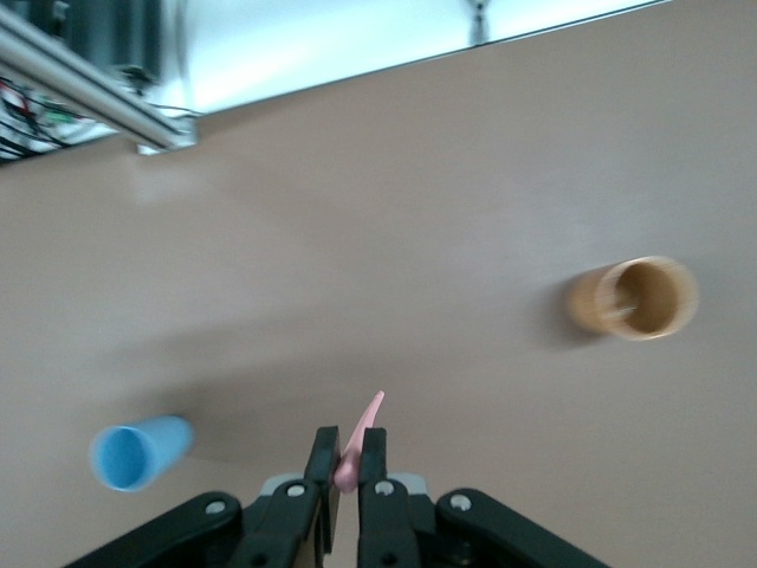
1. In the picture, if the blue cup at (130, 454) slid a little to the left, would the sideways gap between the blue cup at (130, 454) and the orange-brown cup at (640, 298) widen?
yes
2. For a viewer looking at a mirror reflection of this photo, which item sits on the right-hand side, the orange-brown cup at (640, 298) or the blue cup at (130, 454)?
the blue cup
